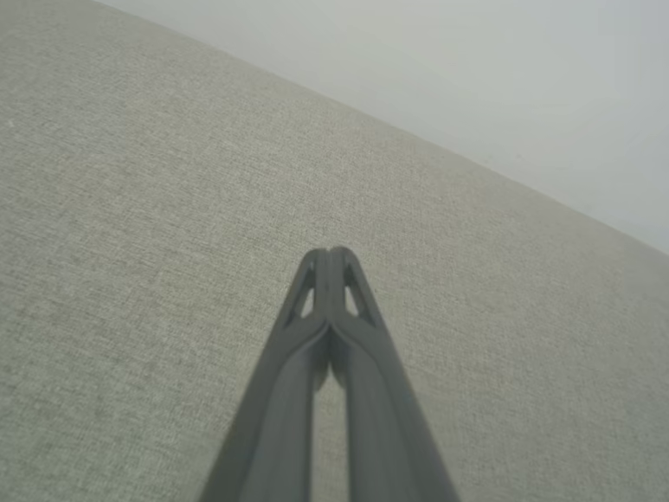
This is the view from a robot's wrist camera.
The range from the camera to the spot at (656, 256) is 46.0 centimeters.
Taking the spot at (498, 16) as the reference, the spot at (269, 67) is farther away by 8.7 centimeters.
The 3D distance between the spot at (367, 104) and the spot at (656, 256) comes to 42.7 centimeters.
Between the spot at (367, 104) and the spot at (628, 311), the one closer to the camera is the spot at (628, 311).
